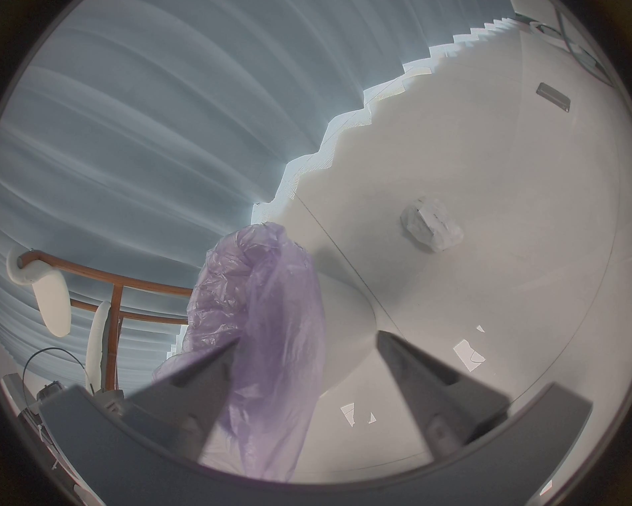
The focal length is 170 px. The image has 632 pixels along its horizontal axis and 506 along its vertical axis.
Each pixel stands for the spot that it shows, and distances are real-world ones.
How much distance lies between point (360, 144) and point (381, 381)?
0.568 metres

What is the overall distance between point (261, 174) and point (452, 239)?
506 mm

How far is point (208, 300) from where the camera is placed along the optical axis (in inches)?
8.52

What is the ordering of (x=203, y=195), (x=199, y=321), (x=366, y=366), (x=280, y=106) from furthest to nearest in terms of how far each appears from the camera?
(x=203, y=195) > (x=280, y=106) > (x=366, y=366) > (x=199, y=321)

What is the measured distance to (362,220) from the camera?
0.374 m

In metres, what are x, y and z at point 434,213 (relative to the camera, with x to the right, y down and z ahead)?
(0.184, -0.060, 0.230)

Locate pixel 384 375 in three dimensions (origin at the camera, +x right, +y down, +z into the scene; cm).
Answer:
(11.9, 21.3, 24.8)

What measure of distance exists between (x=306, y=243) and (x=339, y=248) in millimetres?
100

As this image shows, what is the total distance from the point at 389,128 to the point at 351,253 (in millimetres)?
371

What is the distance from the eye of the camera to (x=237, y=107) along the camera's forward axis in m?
0.349

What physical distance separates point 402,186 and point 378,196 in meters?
0.059

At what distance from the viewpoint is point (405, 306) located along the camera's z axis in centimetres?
27.1

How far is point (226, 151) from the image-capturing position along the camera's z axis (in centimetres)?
38.5

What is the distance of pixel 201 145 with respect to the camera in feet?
1.095

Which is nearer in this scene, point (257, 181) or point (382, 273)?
point (382, 273)

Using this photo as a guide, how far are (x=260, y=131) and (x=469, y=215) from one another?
1.854 ft

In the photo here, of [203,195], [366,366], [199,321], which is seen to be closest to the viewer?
[199,321]

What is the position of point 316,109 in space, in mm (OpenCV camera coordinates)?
(3, -457, 450)

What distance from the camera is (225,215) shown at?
19.71 inches

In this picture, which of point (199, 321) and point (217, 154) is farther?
point (217, 154)

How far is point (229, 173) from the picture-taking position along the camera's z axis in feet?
1.412

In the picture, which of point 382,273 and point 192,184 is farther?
point 192,184

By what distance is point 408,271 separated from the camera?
28.7 centimetres
